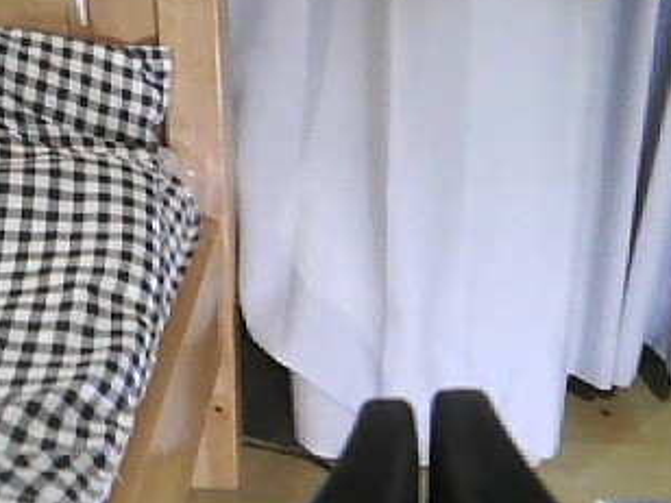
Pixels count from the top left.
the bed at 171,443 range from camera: 98.5cm
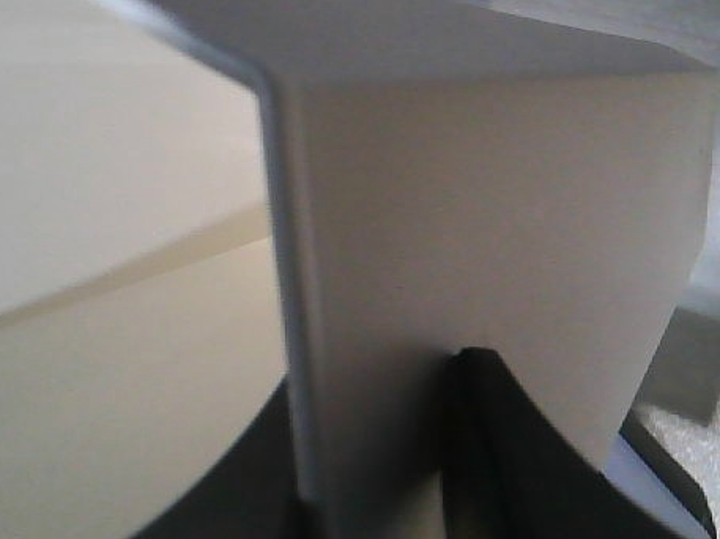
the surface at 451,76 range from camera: 11.7cm
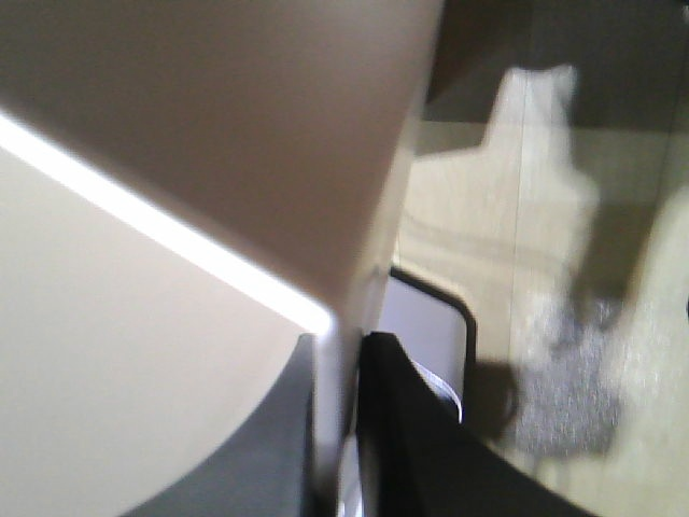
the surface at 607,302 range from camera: 73.3cm
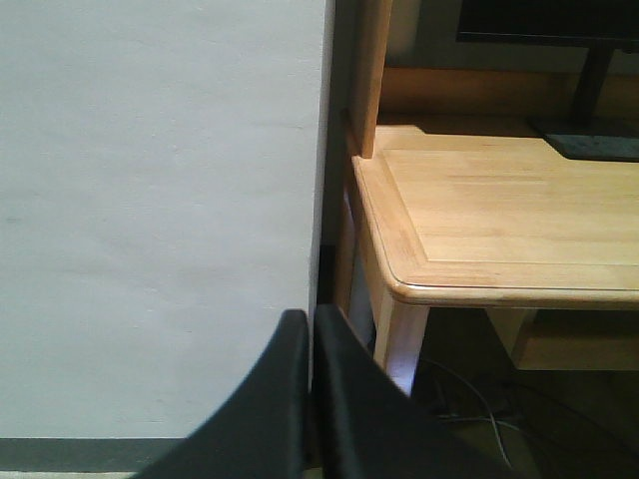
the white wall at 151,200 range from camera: 73.4cm
